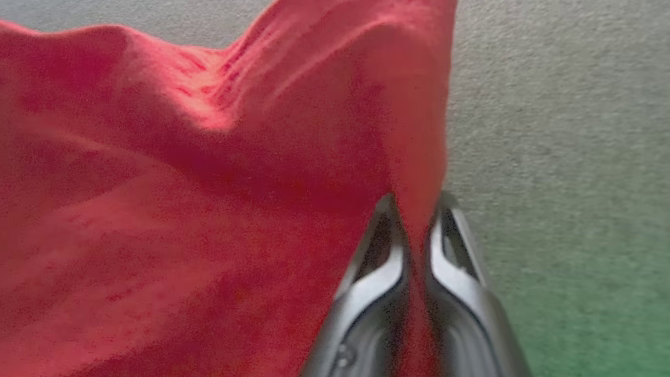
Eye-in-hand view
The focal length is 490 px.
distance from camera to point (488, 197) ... 123mm
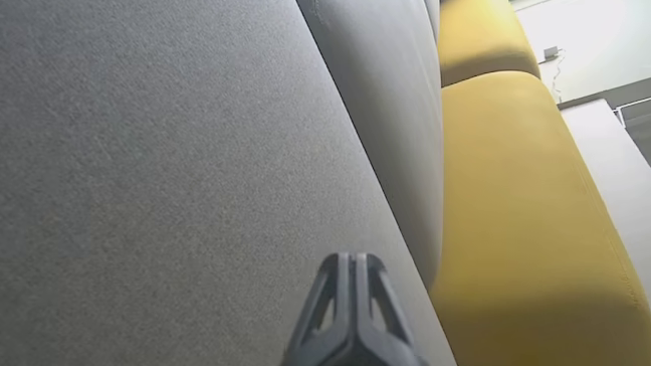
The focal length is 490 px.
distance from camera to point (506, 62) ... 1790mm
